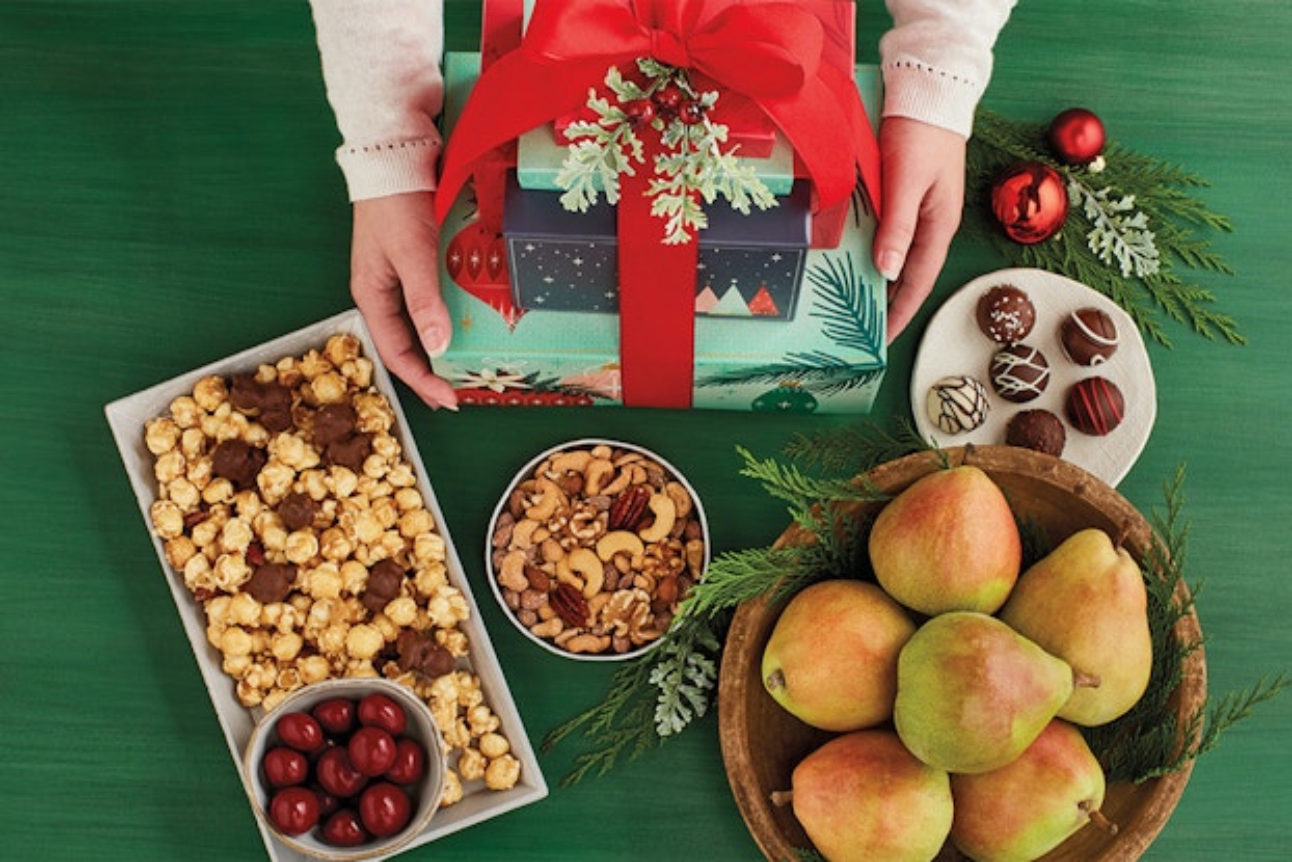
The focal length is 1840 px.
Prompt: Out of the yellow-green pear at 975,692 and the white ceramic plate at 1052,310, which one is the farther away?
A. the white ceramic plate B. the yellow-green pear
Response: A. the white ceramic plate

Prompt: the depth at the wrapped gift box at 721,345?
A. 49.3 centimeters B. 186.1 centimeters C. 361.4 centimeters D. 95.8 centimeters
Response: D. 95.8 centimeters

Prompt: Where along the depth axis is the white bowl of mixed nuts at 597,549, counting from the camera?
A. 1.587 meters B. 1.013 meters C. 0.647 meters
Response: B. 1.013 meters

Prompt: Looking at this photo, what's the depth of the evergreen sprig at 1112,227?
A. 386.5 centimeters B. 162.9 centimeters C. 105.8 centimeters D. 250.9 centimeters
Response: C. 105.8 centimeters

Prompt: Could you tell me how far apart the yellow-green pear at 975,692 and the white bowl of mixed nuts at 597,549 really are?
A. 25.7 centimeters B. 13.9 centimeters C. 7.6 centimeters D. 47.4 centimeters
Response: A. 25.7 centimeters

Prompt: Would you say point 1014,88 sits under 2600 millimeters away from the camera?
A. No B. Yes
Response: B. Yes

